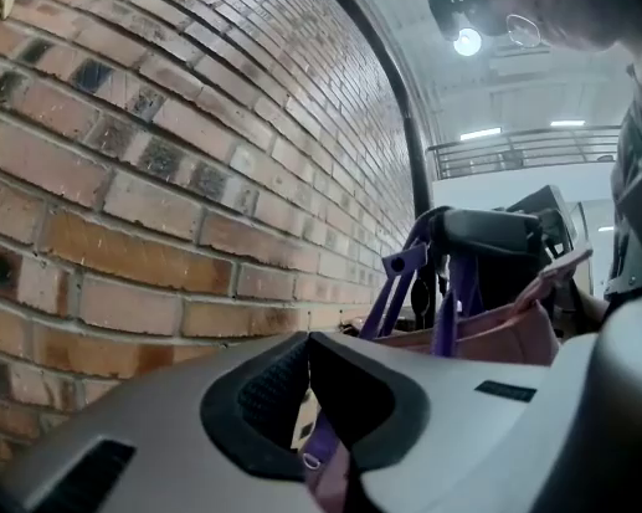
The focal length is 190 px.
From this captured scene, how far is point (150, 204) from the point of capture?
0.166 m

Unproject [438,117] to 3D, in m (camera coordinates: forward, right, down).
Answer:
(3.796, 3.232, -3.645)

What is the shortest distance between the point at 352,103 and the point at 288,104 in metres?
0.388

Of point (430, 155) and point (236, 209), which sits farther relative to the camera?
point (430, 155)

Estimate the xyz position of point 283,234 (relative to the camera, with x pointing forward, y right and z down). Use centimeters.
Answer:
(33.3, -6.8, -4.0)

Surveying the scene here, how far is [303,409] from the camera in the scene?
0.381 m

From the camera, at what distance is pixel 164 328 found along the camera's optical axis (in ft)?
0.597

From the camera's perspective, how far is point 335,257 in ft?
1.542

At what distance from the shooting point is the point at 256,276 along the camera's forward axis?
0.952ft

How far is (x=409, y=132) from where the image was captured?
0.251 meters

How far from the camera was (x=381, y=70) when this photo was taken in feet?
3.345

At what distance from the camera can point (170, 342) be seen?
0.613 feet

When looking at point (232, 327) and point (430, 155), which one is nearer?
point (232, 327)

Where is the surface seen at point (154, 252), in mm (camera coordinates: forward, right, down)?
(174, -193, 0)

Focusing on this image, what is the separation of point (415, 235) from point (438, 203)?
12.359ft

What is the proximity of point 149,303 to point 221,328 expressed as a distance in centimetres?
10.4

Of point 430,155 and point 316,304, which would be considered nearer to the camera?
point 316,304

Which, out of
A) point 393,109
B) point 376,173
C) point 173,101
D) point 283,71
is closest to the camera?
point 173,101

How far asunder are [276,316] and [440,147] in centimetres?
470.1

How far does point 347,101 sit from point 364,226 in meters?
0.458

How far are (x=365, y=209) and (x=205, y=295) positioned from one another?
0.540m

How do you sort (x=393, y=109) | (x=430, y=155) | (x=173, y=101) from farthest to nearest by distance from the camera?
(x=430, y=155) → (x=393, y=109) → (x=173, y=101)

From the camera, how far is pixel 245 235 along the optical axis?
10.69 inches
